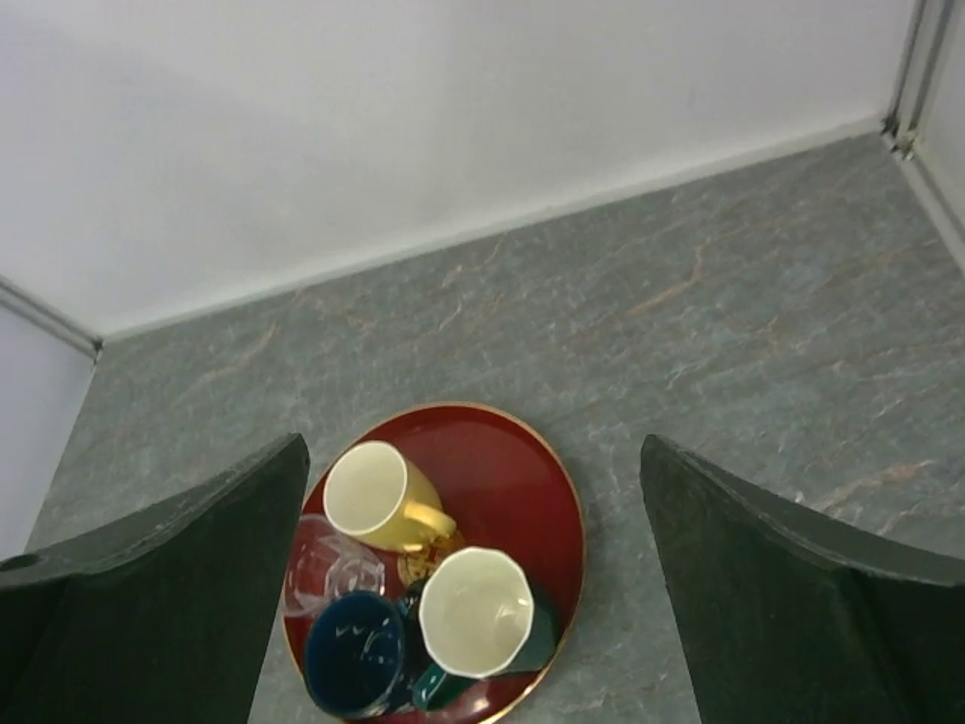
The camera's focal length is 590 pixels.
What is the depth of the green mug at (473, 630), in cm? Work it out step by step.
True span ≈ 8.2 cm
Opposite edges: (446, 558), (491, 675)
Apparent span = √((491 - 446)² + (675 - 558)²) = 125 px
Distance from the camera = focal length · true span / apparent span = 590 · 8.2 / 125 = 38.7 cm
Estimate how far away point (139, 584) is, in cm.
7.6
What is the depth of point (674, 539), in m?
0.123
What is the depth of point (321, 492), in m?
0.613
